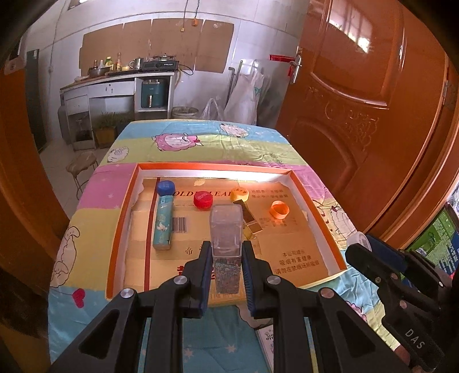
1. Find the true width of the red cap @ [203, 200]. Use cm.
Something like 2.9 centimetres.
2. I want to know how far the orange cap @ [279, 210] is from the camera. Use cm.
Roughly 28.6 centimetres from the viewpoint.
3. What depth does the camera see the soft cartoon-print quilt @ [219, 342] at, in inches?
Roughly 5.5 inches.
